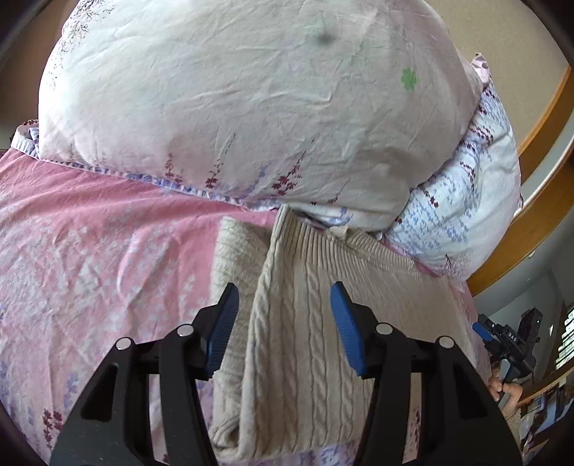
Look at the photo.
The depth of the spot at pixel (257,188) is 7.8 in.
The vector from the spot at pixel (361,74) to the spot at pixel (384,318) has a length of 10.2 in.
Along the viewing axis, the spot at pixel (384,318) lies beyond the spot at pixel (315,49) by 5.1 in.
